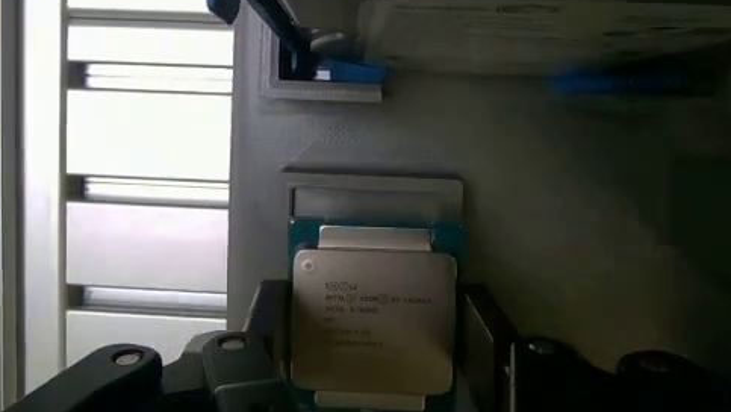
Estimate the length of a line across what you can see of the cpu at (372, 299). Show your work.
Actual size ≈ 4.2 cm
Endpoints: (368, 407), (375, 230)
Apparent size = √((375 − 368)² + (407 − 230)²) = 177 px
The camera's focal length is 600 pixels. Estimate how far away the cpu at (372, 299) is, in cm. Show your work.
Distance from the camera = focal length × actual size ÷ apparent size = 600 × 4.2 ÷ 177 = 14.2 cm
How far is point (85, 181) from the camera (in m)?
0.21
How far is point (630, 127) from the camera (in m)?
0.19
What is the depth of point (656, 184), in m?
0.19
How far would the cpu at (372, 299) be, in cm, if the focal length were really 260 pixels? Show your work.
Distance from the camera = focal length × actual size ÷ apparent size = 260 × 4.2 ÷ 177 = 6.2 cm
